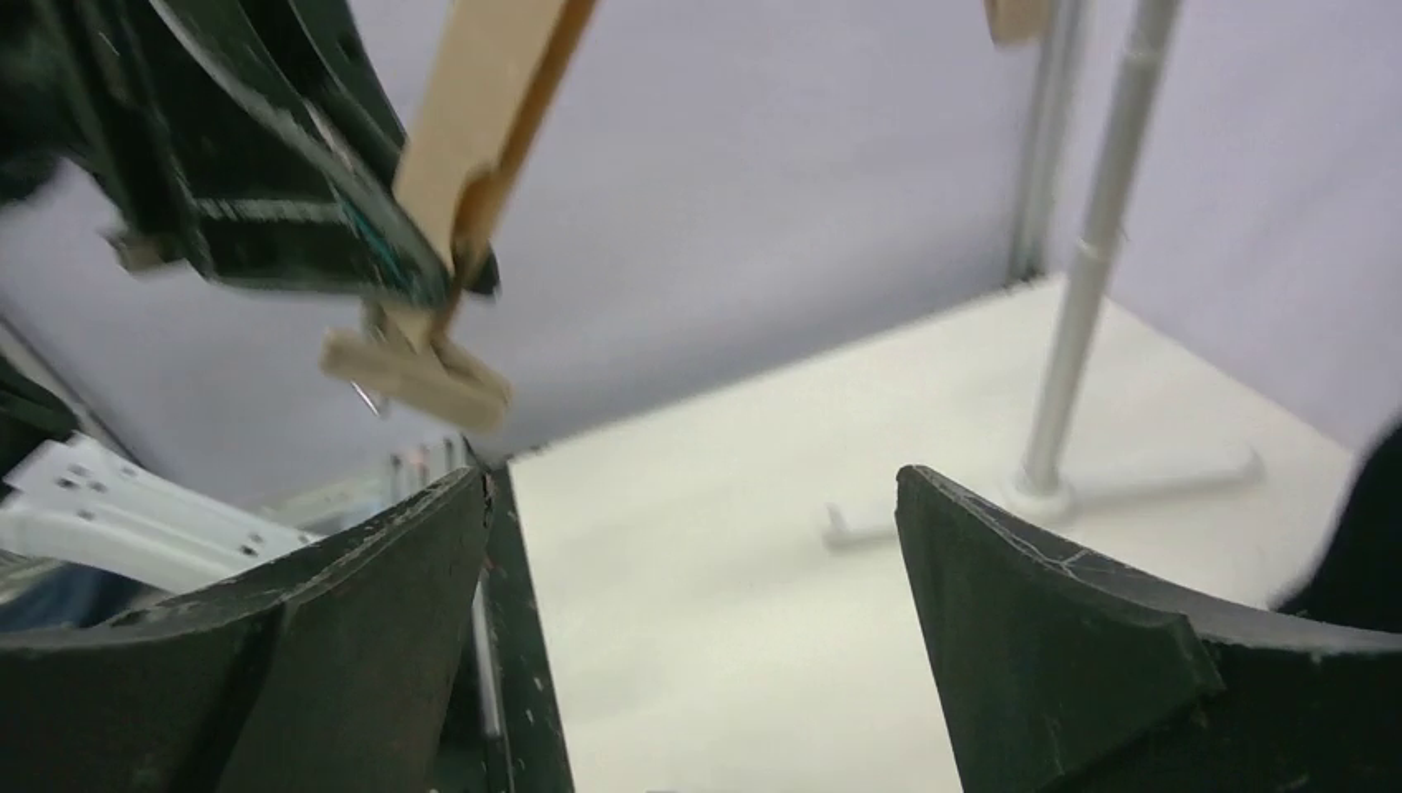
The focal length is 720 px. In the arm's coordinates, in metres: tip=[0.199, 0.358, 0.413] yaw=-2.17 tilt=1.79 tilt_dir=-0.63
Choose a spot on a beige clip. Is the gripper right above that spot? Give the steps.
Beige clip: at (508, 42)
Spot straight below the gripper: below the image
Gap right in the image: about -0.029 m
Gap up in the image: about 0.060 m
Image right, in the arm's axes = (cos(yaw), sin(yaw)) = (cos(-2.17), sin(-2.17)) = (-0.564, -0.826)
Image up, in the arm's axes = (-sin(yaw), cos(yaw)) = (0.826, -0.564)
Move = gap right * image right + gap up * image up = -0.029 * (-0.564, -0.826) + 0.060 * (0.826, -0.564) = (0.066, -0.010) m
Goal = tip + move = (0.199, 0.358) + (0.066, -0.010) = (0.265, 0.348) m
Distance to move = sqrt(0.066^2 + (-0.010)^2) = 0.067 m
Lined up (within 0.02 m)? 0.067 >= 0.02, so no
